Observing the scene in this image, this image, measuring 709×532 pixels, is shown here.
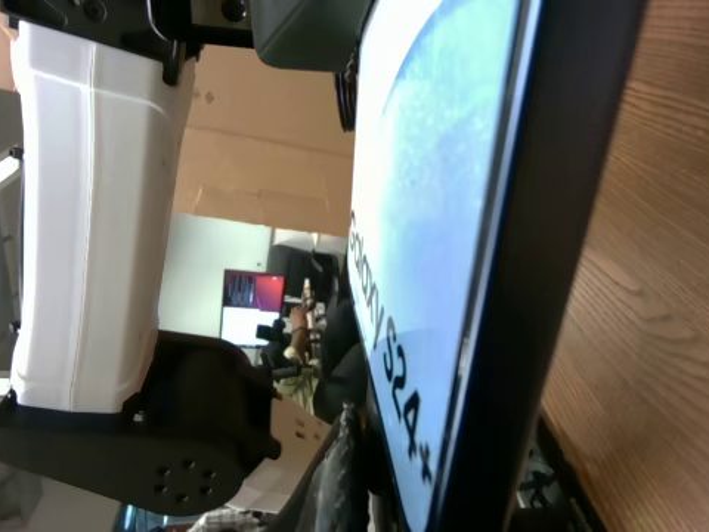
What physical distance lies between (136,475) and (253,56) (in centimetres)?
63.0

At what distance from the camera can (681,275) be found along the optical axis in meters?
0.38

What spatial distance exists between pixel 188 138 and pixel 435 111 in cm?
79.9

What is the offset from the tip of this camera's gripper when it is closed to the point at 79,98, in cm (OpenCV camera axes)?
(-11.6, -10.1, 10.3)

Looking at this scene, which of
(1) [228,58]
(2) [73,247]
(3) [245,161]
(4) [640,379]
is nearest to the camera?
(2) [73,247]

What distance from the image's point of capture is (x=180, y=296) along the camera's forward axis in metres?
3.73

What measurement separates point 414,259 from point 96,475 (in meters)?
0.28

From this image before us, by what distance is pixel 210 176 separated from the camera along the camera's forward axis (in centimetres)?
81.4

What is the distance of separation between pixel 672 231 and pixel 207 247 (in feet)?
11.67

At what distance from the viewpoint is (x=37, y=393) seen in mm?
253

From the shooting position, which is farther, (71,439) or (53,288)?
(71,439)

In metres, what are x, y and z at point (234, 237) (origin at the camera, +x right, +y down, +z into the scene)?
(-0.885, -0.216, 3.669)

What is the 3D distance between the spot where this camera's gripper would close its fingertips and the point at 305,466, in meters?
0.25

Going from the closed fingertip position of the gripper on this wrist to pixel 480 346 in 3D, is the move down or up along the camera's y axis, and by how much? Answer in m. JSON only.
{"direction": "up", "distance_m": 0.027}

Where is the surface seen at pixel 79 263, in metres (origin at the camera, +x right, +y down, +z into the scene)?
(-0.124, -0.001, 0.227)

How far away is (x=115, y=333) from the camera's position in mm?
247

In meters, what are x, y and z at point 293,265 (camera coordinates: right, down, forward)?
(-0.447, -0.006, 3.660)

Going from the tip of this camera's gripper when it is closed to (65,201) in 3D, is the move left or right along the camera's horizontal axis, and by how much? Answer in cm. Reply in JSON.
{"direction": "left", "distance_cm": 13.0}

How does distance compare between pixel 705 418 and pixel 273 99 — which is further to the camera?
pixel 273 99

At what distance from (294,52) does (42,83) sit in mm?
136

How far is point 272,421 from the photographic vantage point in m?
0.32

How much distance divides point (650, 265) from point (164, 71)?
409 mm

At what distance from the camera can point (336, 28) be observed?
0.10 meters

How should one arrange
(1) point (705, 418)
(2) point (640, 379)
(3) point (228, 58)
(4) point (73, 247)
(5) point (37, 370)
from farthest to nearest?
(3) point (228, 58), (2) point (640, 379), (1) point (705, 418), (5) point (37, 370), (4) point (73, 247)

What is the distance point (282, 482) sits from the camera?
0.31m

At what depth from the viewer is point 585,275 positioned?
0.49 meters

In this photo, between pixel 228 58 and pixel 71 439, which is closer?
pixel 71 439
